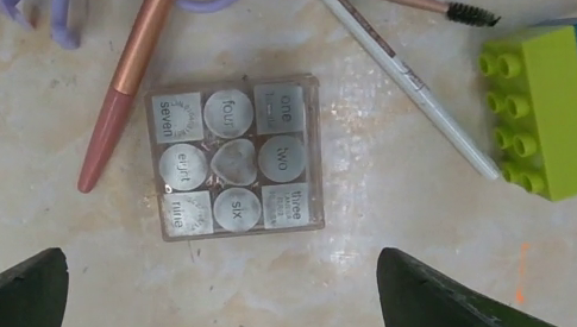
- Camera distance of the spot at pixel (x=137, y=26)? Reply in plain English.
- Along the camera's viewing axis, the spot at pixel (x=137, y=26) is 0.191 m out.
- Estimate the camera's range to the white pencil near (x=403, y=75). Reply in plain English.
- From the lens, the white pencil near (x=403, y=75) is about 0.216 m away.
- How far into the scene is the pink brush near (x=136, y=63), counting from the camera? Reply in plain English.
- Along the camera's viewing axis, the pink brush near (x=136, y=63) is 0.195 m out.
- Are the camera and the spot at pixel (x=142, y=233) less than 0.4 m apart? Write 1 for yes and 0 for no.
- 1
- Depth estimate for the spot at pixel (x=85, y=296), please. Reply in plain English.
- The depth at the spot at pixel (x=85, y=296) is 0.232 m.
